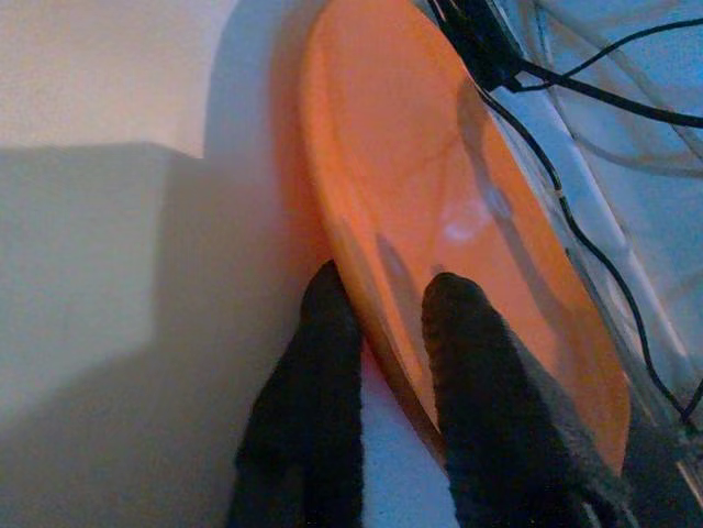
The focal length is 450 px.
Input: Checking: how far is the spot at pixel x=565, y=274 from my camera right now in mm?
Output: about 247 millimeters
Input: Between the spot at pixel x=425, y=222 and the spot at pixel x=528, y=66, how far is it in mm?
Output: about 249 millimeters
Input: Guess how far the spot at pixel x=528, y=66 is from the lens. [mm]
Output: about 340 millimeters
